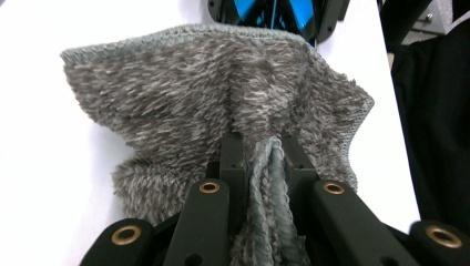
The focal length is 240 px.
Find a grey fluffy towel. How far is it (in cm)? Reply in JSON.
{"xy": [188, 83], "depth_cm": 9.1}
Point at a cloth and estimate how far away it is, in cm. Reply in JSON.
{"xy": [431, 62], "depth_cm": 28.3}
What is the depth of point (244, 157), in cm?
8.4
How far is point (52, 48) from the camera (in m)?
0.16
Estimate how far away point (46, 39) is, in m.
0.17
